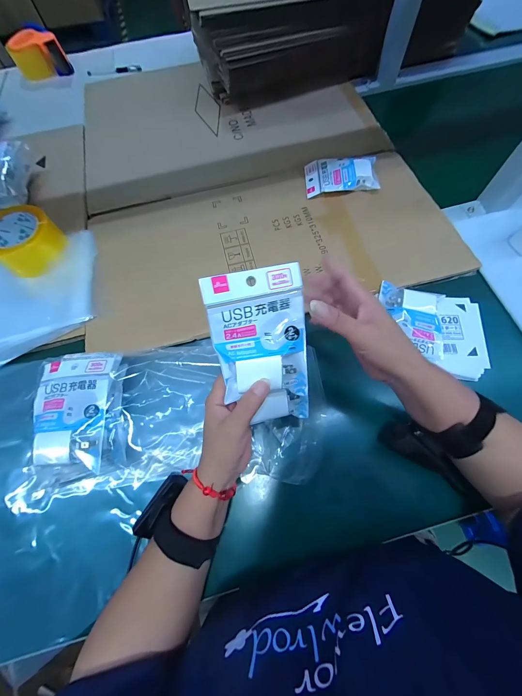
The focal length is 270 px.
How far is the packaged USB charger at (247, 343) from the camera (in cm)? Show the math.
Opposite edges: (248, 270), (273, 419)
Real size ≈ 15.5 cm
Size in the image = √((273 - 248)² + (419 - 270)²) = 151 px
Distance from the camera = focal length · real size / size in the image = 270 · 15.5 / 151 = 27.7 cm
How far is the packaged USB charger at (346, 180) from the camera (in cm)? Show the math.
Opposite edges: (304, 180), (374, 171)
Real size ≈ 13.5 cm
Size in the image = √((374 - 304)² + (180 - 171)²) = 71 px
Distance from the camera = focal length · real size / size in the image = 270 · 13.5 / 71 = 51.3 cm
